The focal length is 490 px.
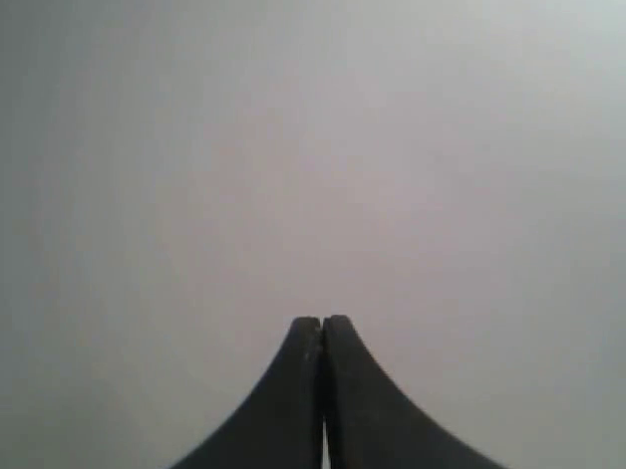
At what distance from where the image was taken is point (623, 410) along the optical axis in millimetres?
360

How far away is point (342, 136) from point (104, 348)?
239 millimetres

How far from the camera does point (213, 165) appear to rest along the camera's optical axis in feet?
1.21

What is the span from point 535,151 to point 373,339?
185 mm

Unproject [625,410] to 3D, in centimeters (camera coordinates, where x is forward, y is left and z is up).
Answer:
(36.0, -22.4, -12.6)

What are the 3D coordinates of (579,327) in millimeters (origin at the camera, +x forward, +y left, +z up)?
(364, -194, -67)

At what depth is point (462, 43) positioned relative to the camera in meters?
0.37

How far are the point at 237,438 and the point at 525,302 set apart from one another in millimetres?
340

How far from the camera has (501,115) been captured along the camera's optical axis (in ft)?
1.21

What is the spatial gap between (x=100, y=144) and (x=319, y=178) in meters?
0.17

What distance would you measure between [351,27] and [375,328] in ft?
0.75

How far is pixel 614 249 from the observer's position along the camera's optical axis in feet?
1.19

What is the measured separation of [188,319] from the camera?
1.218 feet

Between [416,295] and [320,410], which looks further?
[416,295]

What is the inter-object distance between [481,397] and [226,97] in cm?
29.2

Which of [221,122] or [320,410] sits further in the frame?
[221,122]

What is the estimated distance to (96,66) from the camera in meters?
0.37

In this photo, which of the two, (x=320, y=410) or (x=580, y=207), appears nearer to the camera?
(x=320, y=410)

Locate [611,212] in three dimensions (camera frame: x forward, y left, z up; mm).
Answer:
(363, -219, 16)

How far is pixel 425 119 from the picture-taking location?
370 mm

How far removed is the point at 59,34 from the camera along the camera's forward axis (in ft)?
1.23
